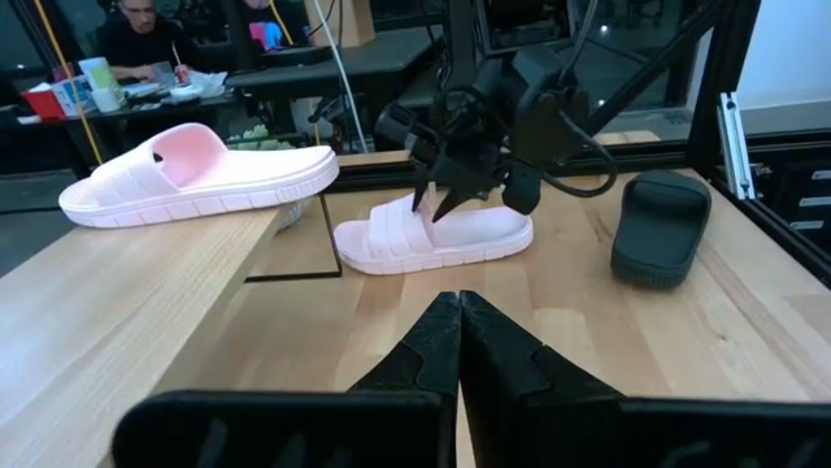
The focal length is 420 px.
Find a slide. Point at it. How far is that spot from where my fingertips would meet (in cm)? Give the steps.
Where the fingertips would meet: pixel (458, 311), depth ~ 11.0 cm
Slide: pixel (494, 233), depth ~ 50.1 cm
Forward = object depth - fingertip depth = 50.1 - 11.0 = 39.1 cm
Right of the fingertips ~ 7.9 cm
Down from the fingertips ~ -2.5 cm
Straight-line distance = sqrt(forward**2 + right**2 + down**2) = sqrt(39.1**2 + 7.9**2 + (-2.5)**2) = 40.0 cm
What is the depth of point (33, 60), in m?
3.036
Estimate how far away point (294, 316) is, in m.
0.461
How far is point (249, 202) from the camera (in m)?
0.353
